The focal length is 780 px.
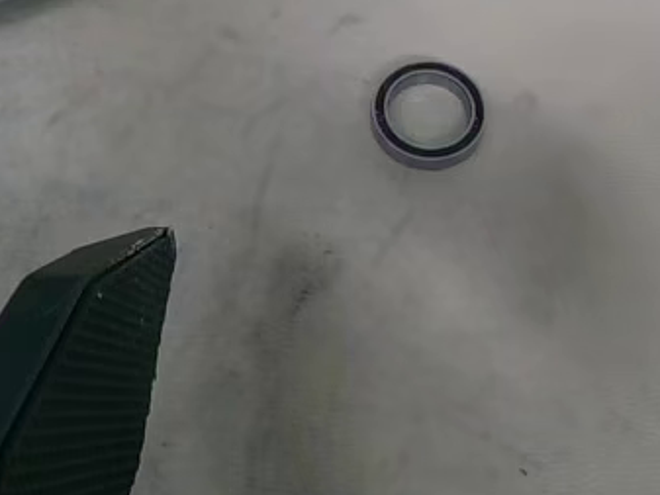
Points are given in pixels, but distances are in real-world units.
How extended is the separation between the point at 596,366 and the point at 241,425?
55 millimetres

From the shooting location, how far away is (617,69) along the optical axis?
13.8cm

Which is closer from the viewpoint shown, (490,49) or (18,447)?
(18,447)

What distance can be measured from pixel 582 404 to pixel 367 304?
0.036m

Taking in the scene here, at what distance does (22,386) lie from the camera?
0.214 ft

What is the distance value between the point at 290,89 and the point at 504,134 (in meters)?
0.039

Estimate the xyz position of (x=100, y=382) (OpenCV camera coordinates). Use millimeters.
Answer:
(-22, 13, 77)

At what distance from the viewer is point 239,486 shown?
11.7 centimetres

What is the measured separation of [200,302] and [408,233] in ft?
0.117

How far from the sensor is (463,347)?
12.2 cm

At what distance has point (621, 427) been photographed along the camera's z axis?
0.386ft

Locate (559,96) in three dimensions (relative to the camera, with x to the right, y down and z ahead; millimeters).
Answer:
(41, -27, 137)

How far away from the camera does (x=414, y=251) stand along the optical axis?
0.129 metres

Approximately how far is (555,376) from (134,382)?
65mm

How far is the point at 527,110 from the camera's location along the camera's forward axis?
13.6 cm

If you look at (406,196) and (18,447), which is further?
(406,196)

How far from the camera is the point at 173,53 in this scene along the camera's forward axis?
0.139 metres

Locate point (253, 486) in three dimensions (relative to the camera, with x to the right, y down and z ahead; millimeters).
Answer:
(-11, 35, 117)

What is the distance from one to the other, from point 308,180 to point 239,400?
0.038m

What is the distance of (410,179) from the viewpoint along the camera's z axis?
13.3 cm

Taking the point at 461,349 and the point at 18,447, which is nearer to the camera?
the point at 18,447
